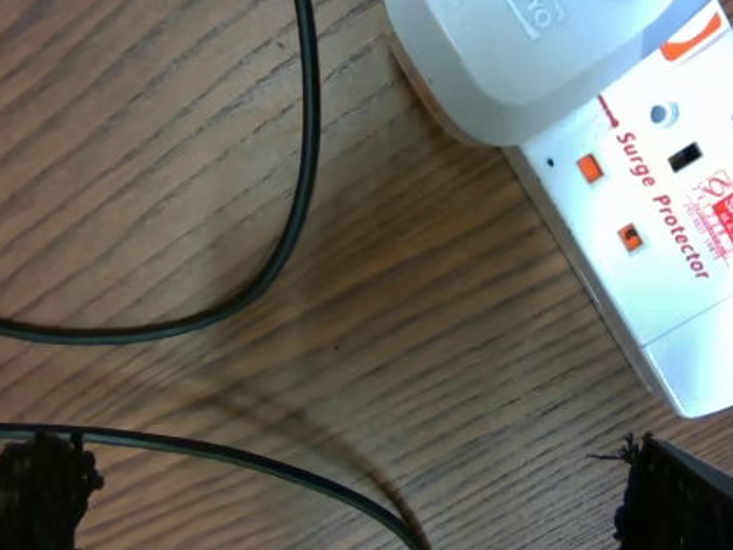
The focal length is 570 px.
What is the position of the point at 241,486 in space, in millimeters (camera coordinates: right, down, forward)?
(-44, 74, 198)

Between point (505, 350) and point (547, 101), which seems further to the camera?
point (505, 350)

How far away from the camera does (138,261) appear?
0.180 metres

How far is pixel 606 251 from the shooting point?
0.506ft

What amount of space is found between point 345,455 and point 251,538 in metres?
0.047

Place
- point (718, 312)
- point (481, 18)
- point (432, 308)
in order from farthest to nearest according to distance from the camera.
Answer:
1. point (432, 308)
2. point (718, 312)
3. point (481, 18)

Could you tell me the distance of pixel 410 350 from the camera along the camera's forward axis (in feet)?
0.613

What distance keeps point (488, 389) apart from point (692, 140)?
96 mm

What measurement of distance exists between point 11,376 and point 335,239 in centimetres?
11.9

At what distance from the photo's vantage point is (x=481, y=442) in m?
0.194

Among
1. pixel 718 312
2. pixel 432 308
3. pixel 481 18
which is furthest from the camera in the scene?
pixel 432 308

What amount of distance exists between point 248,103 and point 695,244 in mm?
133

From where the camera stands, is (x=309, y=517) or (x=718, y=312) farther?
(x=309, y=517)

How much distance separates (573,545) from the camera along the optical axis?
0.668ft

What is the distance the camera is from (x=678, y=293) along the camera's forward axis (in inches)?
6.15

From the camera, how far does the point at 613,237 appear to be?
153 millimetres

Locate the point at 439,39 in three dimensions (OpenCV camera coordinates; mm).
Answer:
(14, -47, 111)

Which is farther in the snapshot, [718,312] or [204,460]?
[204,460]

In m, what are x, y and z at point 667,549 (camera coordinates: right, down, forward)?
(0.045, 0.041, 0.086)

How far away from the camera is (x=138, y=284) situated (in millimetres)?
181

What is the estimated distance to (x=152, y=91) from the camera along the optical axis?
0.168 metres

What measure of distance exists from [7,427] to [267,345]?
0.267 ft

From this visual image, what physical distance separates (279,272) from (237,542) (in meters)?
0.101
